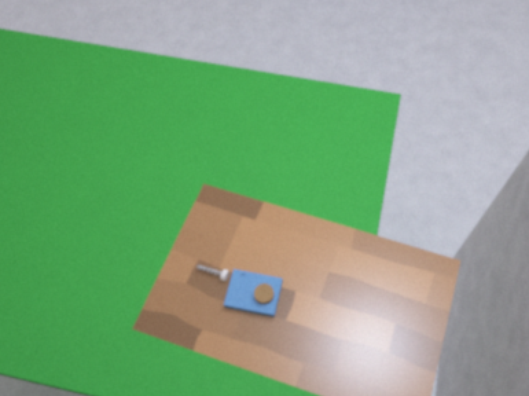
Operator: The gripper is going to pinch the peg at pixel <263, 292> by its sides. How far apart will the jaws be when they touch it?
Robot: 34 mm.
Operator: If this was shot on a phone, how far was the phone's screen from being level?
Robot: 30 degrees.
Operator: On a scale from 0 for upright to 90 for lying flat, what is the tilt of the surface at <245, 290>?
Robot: 90 degrees.
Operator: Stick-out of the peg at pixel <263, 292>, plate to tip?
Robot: 14 mm.
